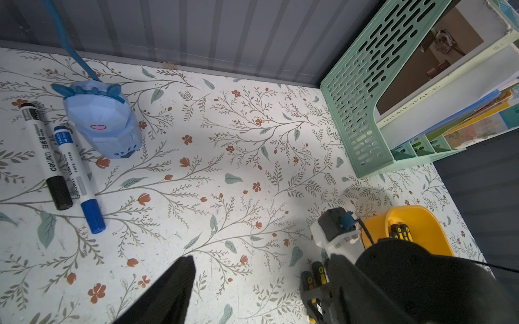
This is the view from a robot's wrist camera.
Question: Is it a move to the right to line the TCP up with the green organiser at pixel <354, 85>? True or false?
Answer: true

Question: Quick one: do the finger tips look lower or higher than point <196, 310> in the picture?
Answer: higher

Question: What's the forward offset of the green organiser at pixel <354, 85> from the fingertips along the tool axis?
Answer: approx. 36.0 cm

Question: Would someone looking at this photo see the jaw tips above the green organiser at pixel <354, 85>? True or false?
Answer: false

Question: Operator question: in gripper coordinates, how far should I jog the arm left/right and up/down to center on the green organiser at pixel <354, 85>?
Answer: 20.7 cm right and 4.8 cm up

